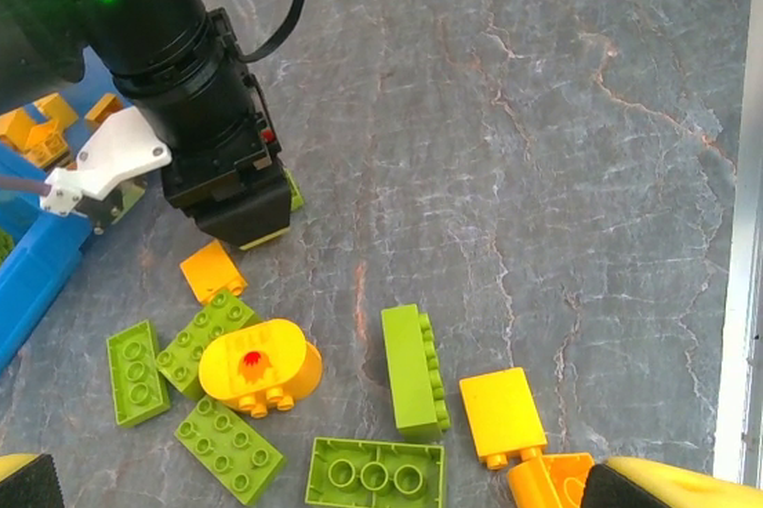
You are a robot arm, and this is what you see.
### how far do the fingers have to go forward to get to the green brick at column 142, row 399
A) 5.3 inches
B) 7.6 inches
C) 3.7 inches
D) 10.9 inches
B)

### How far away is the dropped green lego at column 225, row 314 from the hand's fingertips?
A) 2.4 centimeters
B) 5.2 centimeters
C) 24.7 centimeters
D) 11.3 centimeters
C)

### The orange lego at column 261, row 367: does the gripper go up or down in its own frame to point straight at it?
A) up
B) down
B)

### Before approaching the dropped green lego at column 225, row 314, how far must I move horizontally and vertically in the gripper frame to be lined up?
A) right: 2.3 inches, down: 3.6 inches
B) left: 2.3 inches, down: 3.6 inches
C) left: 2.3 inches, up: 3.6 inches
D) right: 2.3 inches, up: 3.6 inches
B)

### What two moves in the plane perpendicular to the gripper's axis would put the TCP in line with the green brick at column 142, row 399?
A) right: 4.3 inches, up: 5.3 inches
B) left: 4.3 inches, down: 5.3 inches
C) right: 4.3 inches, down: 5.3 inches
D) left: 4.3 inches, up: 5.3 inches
B)

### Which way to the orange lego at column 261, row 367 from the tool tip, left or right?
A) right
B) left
B)

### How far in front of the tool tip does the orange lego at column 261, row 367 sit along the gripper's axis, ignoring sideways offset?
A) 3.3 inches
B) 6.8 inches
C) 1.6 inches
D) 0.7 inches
B)

